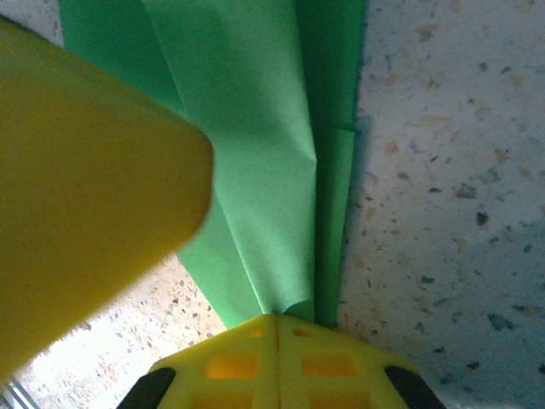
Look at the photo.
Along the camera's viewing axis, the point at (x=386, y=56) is 6.2 cm out.
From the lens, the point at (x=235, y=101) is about 7.6 cm away.
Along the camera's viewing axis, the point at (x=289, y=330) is 8.0 cm out.
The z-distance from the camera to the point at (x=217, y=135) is 8.2 cm.
